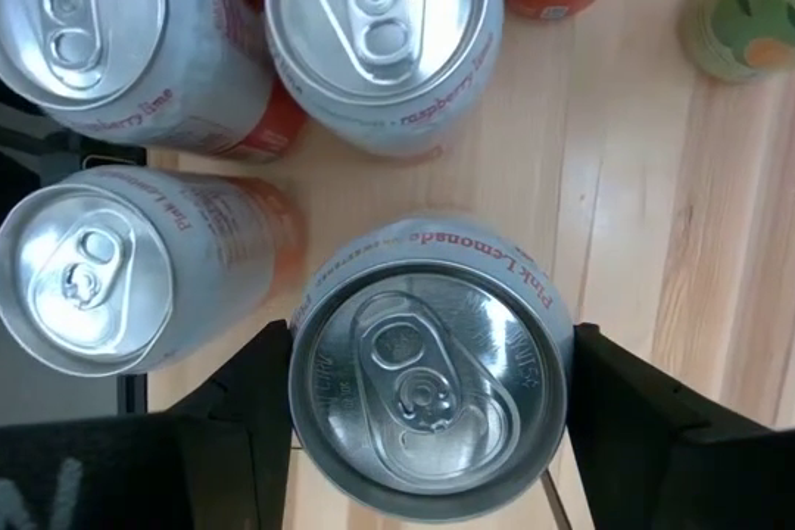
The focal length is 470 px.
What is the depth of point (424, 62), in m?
0.114
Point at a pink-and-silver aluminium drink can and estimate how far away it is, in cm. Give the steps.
Pixel: (386, 61)
Edge pixels: (283, 78), (489, 78)
Span in pixels = 489 - 283 = 206 px
Actual span ≈ 5.4 cm
Depth = focal length · actual span / span in pixels = 470 · 5.4 / 206 = 12.3 cm
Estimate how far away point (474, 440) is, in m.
0.092
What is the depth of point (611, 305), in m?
0.284
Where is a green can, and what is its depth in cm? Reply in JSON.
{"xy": [748, 37], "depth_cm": 21.5}
